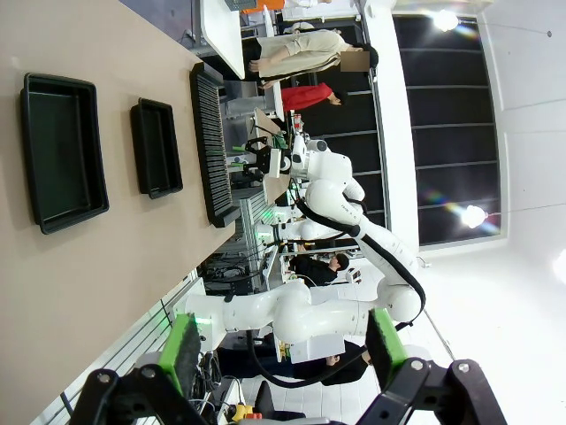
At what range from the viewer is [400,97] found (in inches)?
184.16

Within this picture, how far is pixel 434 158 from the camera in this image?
4.940 m

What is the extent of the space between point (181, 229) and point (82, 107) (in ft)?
1.294

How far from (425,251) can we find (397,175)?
1.490 metres

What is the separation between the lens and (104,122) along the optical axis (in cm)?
45.2

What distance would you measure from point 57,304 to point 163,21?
2.725m

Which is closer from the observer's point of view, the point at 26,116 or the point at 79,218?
the point at 26,116

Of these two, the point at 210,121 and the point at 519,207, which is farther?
the point at 519,207

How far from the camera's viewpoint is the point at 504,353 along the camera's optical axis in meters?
2.614

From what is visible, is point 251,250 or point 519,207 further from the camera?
point 519,207

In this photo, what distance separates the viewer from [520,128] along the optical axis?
154.55 inches

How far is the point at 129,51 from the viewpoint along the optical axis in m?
0.511

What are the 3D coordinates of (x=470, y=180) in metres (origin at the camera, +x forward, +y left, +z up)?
(4.944, -3.312, 0.646)

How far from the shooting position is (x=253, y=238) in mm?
1943

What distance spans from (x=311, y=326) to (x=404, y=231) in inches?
189.28

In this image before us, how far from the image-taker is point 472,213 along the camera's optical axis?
4.453m

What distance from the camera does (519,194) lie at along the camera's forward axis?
167.82 inches

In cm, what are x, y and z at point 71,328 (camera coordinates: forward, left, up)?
(33.6, 27.9, -14.6)

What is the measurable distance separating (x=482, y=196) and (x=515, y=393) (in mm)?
3816

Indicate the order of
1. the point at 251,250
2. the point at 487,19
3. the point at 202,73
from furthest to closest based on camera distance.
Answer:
1. the point at 487,19
2. the point at 251,250
3. the point at 202,73

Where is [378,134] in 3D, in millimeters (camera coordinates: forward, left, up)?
(5017, -1585, 1370)

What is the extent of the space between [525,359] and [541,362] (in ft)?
0.653

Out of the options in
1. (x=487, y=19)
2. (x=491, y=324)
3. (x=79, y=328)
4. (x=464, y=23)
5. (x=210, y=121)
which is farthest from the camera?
(x=464, y=23)
